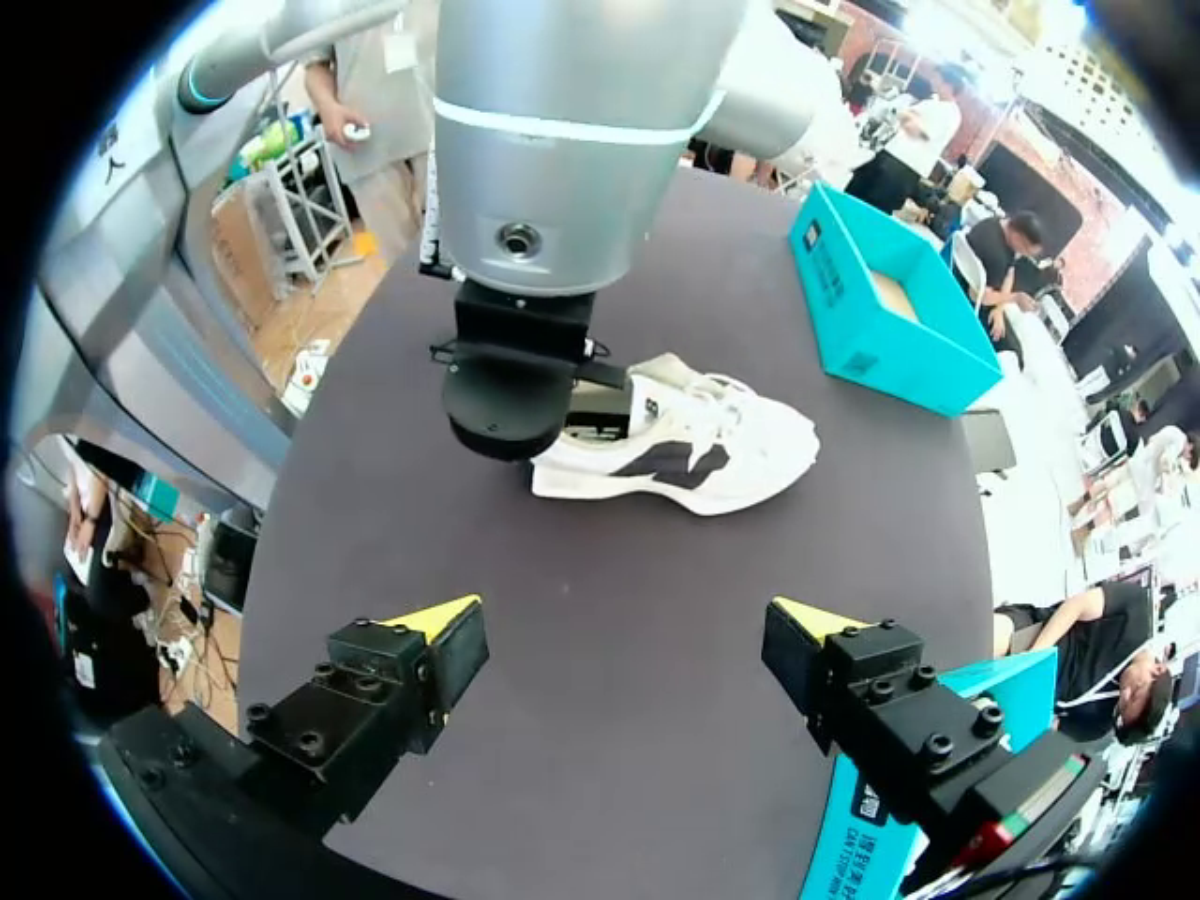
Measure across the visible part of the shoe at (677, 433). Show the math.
True span ~ 12.0 cm
Edges: (670, 498), (686, 364)
Span in pixels = sqrt((686 - 670)**2 + (498 - 364)**2) = 135 px
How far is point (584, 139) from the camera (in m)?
0.09
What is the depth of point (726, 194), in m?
0.69
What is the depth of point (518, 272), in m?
0.13
